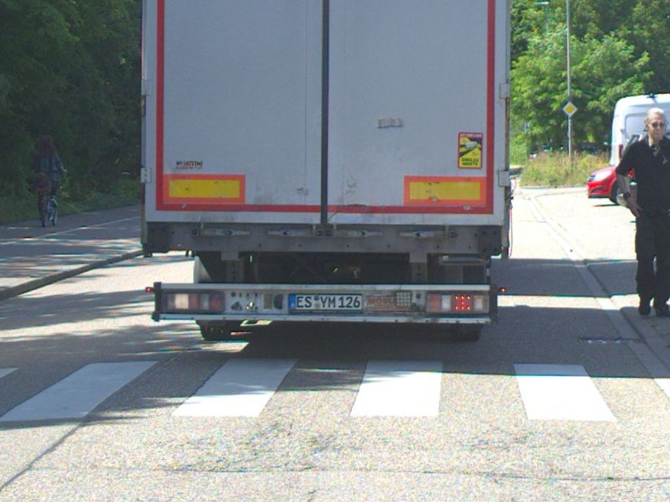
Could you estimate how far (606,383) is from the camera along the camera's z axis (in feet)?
56.4

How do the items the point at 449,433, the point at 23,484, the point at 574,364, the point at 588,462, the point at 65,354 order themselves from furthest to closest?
1. the point at 65,354
2. the point at 574,364
3. the point at 449,433
4. the point at 588,462
5. the point at 23,484

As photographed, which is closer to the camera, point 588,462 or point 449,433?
point 588,462

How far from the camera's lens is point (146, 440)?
1367 centimetres

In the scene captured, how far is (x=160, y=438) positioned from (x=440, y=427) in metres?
1.59

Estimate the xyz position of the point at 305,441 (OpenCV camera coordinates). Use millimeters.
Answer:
(-153, 977, 13554)

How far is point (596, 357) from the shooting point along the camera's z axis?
19079 millimetres

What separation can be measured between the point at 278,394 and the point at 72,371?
2.72 metres

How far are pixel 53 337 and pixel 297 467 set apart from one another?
9.63 metres

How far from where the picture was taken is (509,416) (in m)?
14.8

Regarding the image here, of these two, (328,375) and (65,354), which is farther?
(65,354)

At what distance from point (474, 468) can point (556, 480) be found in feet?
1.31

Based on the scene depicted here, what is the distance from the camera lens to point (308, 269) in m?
21.0

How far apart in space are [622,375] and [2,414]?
14.8 feet

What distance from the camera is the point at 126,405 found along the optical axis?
50.9 feet

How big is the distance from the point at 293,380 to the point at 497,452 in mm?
4120

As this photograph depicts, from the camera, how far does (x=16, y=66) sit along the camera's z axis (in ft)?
171

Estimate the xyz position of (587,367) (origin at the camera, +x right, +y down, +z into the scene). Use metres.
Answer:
(1.75, 0.81, 18.22)

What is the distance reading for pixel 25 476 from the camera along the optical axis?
483 inches

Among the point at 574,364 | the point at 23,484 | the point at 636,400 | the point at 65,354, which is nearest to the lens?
the point at 23,484

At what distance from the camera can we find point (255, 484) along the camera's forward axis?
11770 millimetres

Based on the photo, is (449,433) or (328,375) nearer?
(449,433)

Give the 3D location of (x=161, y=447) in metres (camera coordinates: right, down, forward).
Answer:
(-0.87, 0.98, 13.23)
